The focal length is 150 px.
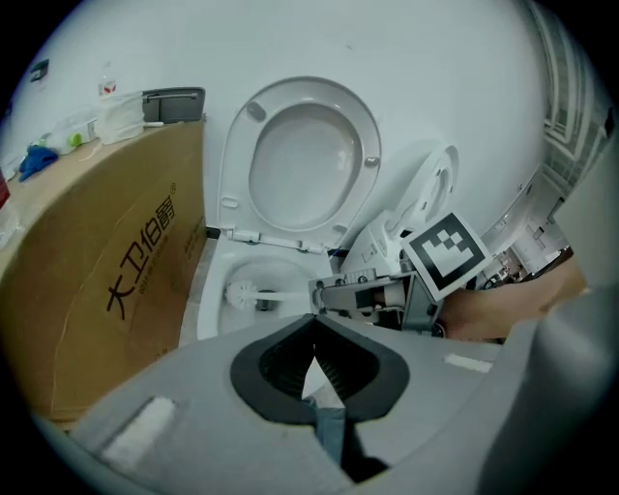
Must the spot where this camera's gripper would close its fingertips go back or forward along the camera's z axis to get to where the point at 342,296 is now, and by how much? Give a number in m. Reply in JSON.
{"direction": "forward", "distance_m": 0.063}

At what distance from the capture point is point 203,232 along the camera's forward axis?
68.4 cm

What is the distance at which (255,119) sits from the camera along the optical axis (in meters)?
0.205

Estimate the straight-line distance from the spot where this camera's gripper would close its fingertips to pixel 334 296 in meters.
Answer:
0.077

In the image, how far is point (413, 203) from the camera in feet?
1.776

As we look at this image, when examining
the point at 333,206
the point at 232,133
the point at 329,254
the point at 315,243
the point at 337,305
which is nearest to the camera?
the point at 337,305

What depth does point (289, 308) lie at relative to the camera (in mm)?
493

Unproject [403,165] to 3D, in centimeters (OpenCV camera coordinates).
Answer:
(46.9, -40.6, 61.5)

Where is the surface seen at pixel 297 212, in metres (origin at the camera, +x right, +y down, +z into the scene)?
(-0.037, -0.088, 0.378)

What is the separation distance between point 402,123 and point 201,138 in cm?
81.4

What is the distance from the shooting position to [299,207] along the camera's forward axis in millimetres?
368

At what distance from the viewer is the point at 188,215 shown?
18.25 inches

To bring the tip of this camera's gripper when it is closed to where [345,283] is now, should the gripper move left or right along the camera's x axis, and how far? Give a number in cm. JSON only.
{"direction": "right", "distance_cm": 3.8}

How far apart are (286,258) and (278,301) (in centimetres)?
19.9

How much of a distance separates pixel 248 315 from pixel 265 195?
1.261ft

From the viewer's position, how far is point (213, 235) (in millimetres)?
764

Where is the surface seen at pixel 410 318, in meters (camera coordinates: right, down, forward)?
(0.091, 0.067, 0.111)

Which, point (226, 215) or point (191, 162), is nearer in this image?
point (226, 215)

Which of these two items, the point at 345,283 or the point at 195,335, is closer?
the point at 345,283

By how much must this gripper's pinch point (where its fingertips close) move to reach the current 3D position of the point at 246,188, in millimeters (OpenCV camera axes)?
(-149, -178, 179)

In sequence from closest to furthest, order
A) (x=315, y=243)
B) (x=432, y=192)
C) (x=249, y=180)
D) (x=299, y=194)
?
(x=249, y=180) → (x=299, y=194) → (x=315, y=243) → (x=432, y=192)

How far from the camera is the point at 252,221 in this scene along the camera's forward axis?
1.176 feet

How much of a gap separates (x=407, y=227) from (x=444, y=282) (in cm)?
64.9

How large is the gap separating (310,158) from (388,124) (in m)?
0.487

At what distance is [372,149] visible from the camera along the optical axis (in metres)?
0.279

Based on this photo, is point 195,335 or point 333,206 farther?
point 195,335
